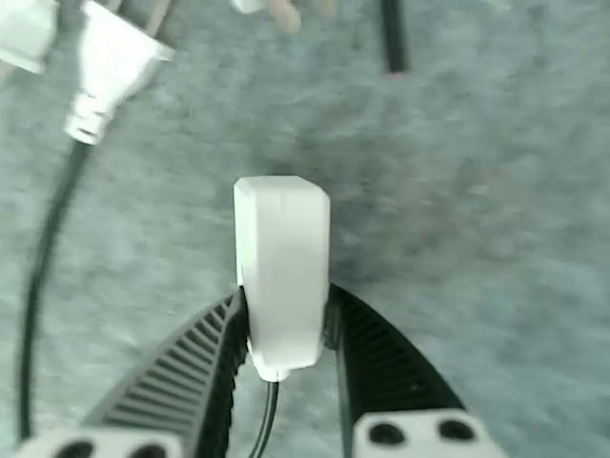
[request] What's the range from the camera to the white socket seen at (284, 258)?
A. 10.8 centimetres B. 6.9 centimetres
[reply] A
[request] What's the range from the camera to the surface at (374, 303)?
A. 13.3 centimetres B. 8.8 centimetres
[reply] A
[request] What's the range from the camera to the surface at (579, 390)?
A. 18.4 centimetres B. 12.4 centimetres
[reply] B
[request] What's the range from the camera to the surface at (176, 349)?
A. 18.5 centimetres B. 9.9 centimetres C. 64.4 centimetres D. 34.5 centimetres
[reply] B
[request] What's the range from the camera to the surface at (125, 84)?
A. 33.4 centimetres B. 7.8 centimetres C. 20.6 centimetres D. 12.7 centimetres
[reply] D
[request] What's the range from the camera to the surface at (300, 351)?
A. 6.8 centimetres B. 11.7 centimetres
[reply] B
